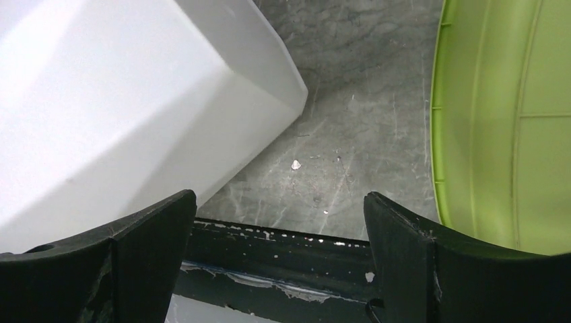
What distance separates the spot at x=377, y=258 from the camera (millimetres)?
The depth is 127 mm.
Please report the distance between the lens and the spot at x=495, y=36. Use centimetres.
It's 14.3 cm away.
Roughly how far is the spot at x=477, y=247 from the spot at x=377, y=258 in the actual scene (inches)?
Roughly 2.2 in in a straight line.
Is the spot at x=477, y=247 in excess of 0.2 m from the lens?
no
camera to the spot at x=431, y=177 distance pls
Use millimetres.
The depth is 242 mm.
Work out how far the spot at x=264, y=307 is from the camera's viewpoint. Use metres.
The camera is 0.344 m from the spot at x=264, y=307.
